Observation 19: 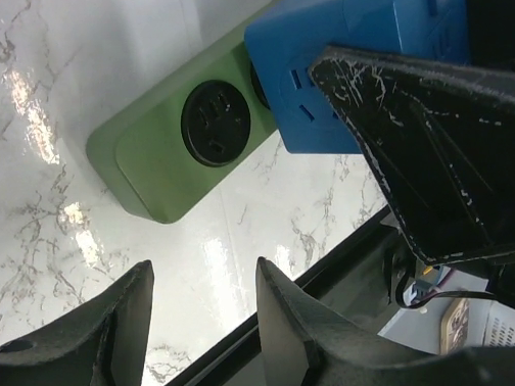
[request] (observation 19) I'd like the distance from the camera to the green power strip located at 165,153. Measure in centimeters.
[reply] 16.2
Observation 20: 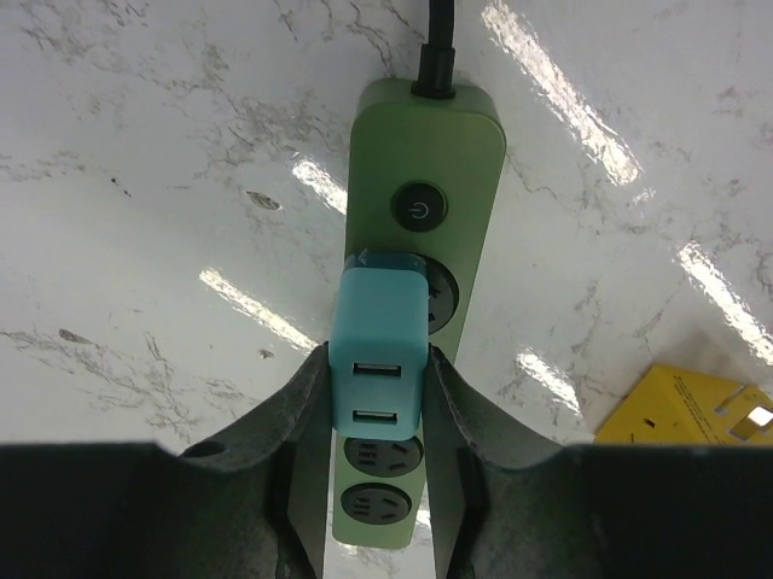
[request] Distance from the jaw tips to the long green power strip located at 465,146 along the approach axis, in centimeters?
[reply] 3.8
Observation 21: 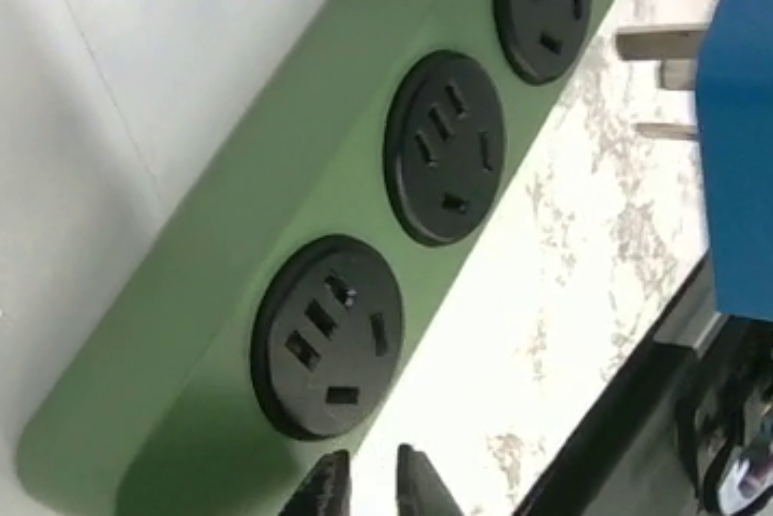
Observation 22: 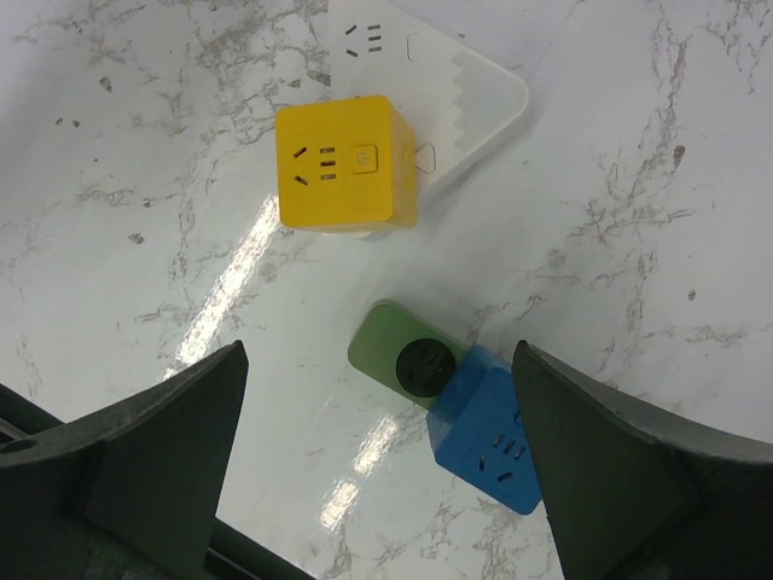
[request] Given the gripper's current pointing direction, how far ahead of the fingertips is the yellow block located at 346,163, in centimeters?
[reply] 11.1
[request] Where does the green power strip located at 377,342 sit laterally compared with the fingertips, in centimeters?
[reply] 0.2 to the left
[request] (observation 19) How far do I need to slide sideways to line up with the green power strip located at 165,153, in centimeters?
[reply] 1.5 to the left
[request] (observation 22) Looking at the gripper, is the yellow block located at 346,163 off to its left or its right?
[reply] left
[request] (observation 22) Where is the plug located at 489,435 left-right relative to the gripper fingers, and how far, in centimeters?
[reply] 5.4 to the right
